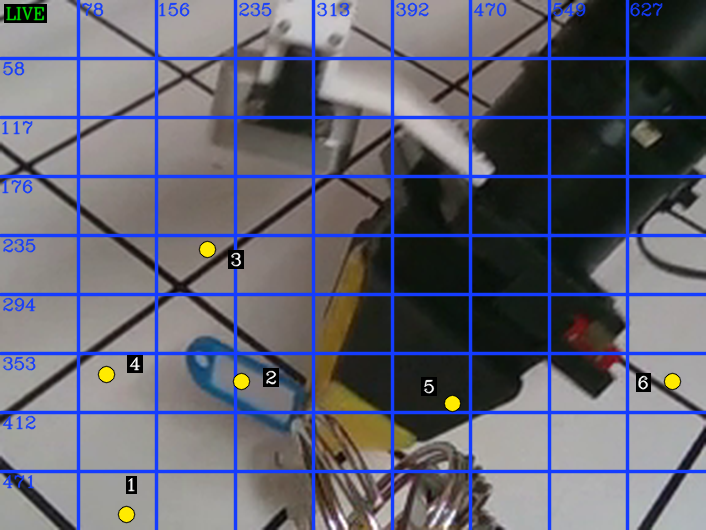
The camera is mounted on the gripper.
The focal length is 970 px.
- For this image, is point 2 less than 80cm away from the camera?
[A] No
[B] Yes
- B
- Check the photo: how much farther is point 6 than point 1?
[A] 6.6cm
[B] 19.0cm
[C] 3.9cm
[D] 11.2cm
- A
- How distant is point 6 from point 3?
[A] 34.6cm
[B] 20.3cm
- B
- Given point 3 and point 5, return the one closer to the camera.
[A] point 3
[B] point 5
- B
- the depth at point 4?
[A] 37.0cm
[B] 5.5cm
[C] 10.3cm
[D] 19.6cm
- A
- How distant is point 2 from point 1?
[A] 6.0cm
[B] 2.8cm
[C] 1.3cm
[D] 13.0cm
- A
